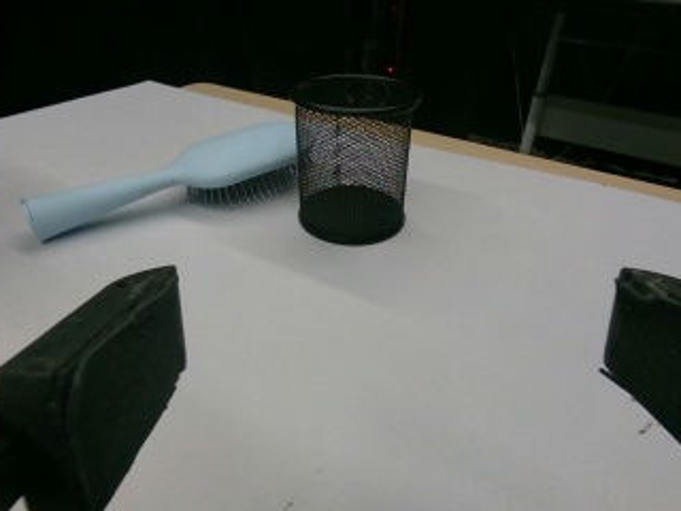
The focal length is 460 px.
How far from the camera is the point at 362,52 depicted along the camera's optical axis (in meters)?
1.786

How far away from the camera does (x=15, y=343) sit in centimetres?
25.1

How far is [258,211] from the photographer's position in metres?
0.369

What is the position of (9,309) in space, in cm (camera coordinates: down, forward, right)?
(3.2, 27.3, -19.3)

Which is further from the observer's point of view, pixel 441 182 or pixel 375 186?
pixel 441 182

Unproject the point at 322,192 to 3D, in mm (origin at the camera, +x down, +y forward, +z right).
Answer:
(-43, 319, -12)

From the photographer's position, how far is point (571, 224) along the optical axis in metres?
0.365

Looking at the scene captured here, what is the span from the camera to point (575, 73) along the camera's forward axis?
1.641 meters

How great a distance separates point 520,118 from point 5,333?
6.042 ft

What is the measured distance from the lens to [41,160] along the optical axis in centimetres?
43.5

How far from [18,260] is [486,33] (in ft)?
5.739

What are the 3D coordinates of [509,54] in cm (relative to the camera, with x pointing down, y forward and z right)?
(-74.1, 167.6, 62.4)

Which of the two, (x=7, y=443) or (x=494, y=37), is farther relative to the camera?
(x=494, y=37)

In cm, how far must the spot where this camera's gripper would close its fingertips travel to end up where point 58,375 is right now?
7.3

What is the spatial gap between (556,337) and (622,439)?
0.215 ft

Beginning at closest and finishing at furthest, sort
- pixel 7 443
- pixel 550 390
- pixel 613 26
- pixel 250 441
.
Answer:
pixel 7 443 → pixel 250 441 → pixel 550 390 → pixel 613 26

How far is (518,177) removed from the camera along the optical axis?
1.418 ft

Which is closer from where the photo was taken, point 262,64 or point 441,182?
point 441,182

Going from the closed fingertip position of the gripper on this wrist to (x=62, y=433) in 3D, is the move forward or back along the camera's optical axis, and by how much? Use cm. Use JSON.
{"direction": "back", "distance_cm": 5.5}

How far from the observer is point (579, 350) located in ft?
0.838

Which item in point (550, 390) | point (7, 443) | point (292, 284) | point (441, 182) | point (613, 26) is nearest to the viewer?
point (7, 443)

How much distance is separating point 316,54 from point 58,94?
84.2 centimetres

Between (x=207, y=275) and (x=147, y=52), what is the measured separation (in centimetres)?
143.7

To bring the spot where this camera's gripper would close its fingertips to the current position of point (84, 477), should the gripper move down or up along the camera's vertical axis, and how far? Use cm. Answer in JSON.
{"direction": "down", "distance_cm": 2.2}

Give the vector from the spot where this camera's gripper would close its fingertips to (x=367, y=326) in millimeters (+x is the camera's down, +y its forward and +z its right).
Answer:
(35, 156, 4)

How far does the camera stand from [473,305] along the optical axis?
0.285m

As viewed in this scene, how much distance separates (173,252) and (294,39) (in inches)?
59.81
